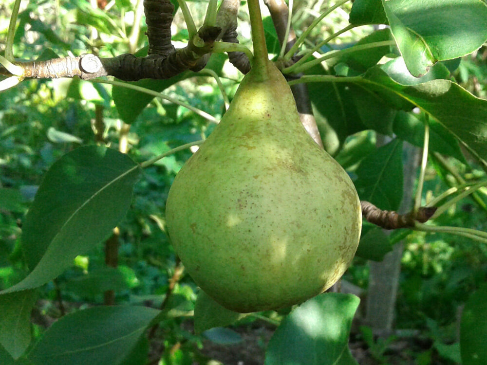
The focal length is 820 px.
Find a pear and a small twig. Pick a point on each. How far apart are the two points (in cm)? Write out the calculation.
Pear: at (263, 205), depth ≈ 29.0 cm
Small twig: at (394, 216), depth ≈ 37.0 cm
Difference in the image plane ≈ 6.2 cm
Depth difference = 37.0 - 29.0 = 8.0 cm
Straight-line distance = √(difference in the image plane² + depth difference²) = √(6.2² + 8.0²) = 10.1 cm
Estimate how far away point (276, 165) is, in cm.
30.0
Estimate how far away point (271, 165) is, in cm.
29.9
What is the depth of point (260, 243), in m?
0.29
